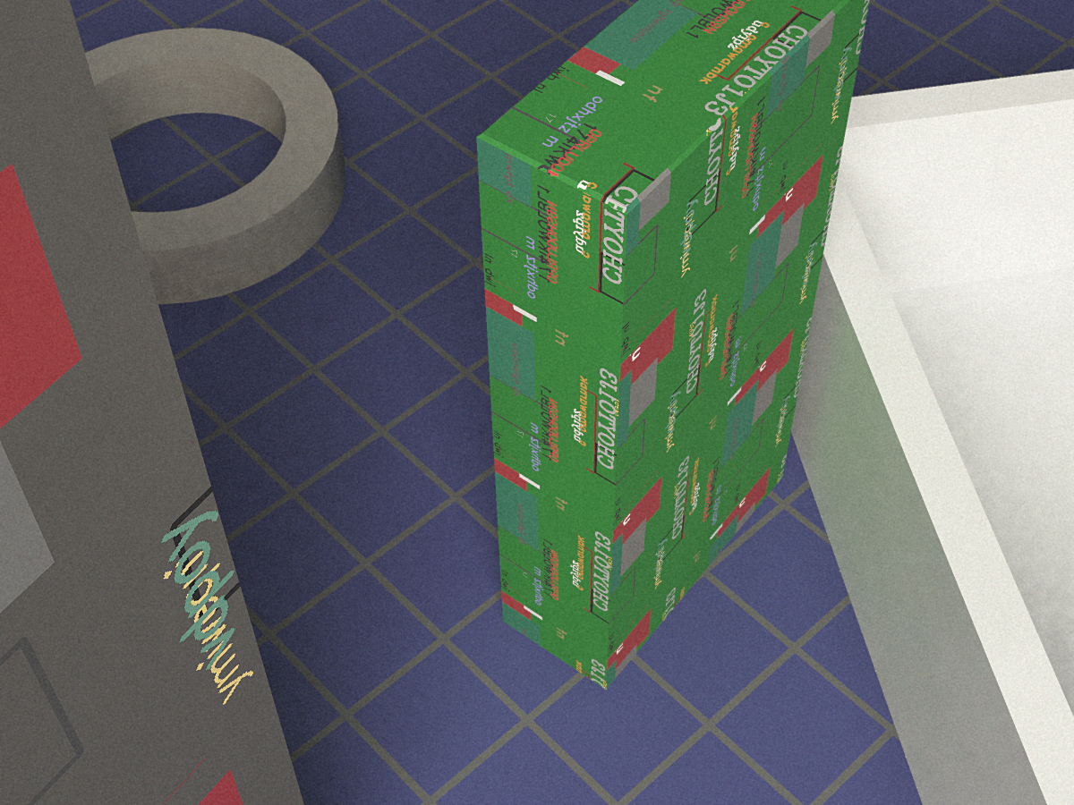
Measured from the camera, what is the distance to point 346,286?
0.509m

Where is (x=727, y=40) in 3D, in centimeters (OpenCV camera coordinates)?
(3.7, -7.1, 31.0)

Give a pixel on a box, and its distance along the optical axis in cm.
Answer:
(653,301), 31.1 cm

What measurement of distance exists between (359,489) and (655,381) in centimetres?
14.9

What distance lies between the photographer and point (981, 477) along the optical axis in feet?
1.490

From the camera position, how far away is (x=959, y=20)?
1.942 ft

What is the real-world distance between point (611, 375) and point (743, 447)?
0.336 feet

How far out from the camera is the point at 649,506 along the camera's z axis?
1.216 ft

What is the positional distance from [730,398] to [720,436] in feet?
0.042

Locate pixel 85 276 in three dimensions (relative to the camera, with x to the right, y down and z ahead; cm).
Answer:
(-5.0, -1.4, 17.6)

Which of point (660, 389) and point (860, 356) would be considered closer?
point (660, 389)

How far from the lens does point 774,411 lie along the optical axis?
41.8 centimetres

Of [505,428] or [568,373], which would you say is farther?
[505,428]

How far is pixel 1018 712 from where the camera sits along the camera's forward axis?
1.072 ft

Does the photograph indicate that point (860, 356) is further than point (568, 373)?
Yes

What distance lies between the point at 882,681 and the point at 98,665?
0.251 m

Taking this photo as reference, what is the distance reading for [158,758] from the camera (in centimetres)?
24.1

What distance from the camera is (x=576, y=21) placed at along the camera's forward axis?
0.594 metres
